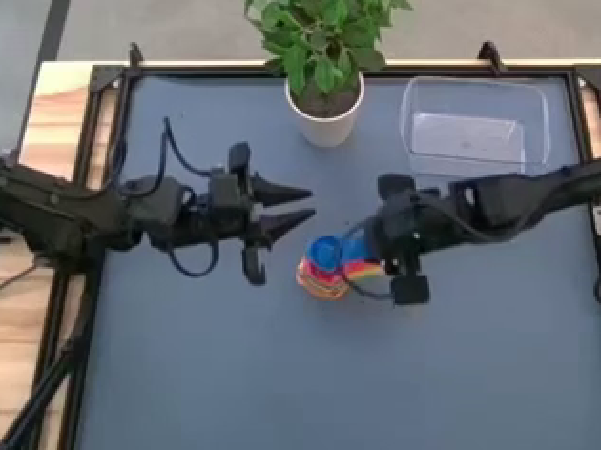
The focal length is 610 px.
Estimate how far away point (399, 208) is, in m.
0.74
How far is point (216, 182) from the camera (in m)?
0.73
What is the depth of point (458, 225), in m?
0.74
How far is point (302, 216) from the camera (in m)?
0.79
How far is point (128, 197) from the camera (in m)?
0.71
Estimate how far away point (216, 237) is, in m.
0.78
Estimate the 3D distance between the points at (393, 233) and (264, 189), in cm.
17.8
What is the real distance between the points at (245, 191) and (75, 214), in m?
0.21
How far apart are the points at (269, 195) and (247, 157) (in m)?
0.06
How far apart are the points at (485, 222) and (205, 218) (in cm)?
35.3
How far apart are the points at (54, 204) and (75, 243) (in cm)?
20.4
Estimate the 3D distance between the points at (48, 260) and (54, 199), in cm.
21.9
